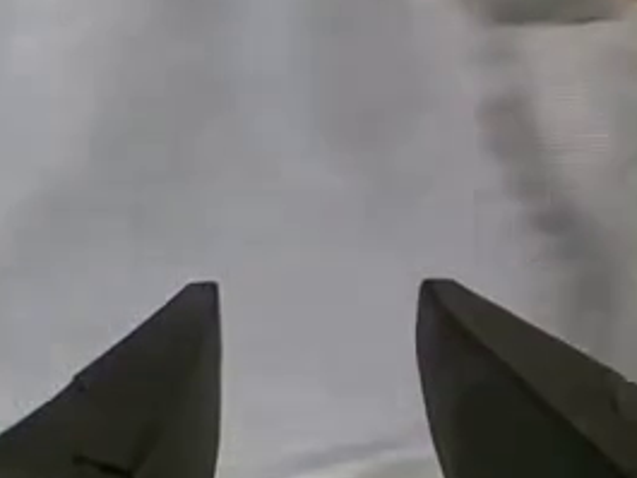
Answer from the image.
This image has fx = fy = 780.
closest to cam between the spot at (505,447) and the spot at (313,178)? -> The spot at (505,447)
Depth to the spot at (530,6), please. -> Approximately 179 millimeters
Is the spot at (537,474) nearer to the point the photo was taken from than the spot at (397,306)? -> Yes
distance camera the spot at (181,239) -> Approximately 187 millimeters
What's the straight distance from the spot at (179,407) over to the spot at (530,6)? -> Approximately 138 millimeters
Measure the straight-line distance from the spot at (181,239) to the spot at (397,306). -> Approximately 55 millimeters
